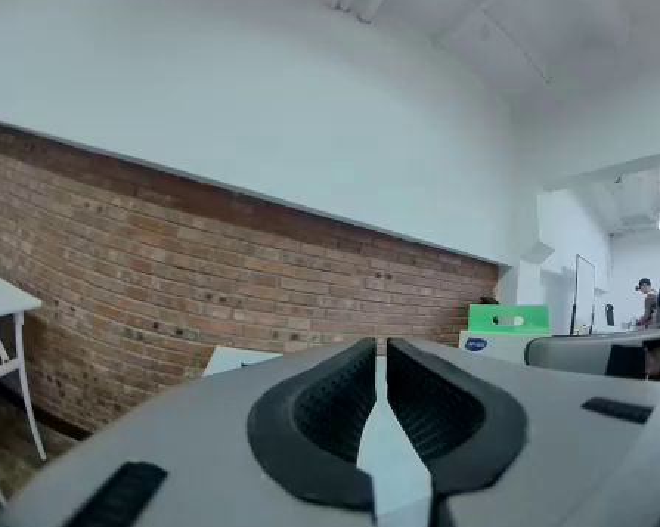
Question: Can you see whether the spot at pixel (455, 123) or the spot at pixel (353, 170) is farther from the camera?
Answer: spot at pixel (455, 123)

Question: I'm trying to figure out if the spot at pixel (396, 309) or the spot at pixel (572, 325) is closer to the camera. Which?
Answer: spot at pixel (396, 309)

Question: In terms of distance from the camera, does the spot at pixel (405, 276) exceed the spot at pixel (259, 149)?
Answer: Yep

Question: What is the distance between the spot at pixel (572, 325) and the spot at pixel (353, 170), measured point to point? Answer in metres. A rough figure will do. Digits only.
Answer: 2.9

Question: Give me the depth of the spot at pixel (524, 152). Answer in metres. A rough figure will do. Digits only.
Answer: 1.4

